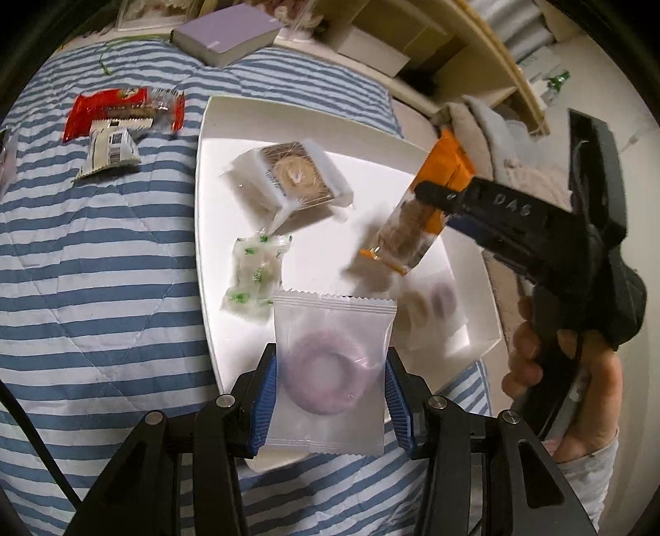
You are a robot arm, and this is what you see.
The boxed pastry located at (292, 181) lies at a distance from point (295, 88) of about 19.8 cm.
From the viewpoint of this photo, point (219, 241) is 18.7 cm away.
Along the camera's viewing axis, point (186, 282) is 16.8 cm out.
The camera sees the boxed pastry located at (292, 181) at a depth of 19.5 cm.
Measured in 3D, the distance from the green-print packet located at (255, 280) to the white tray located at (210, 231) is 5.3 cm.
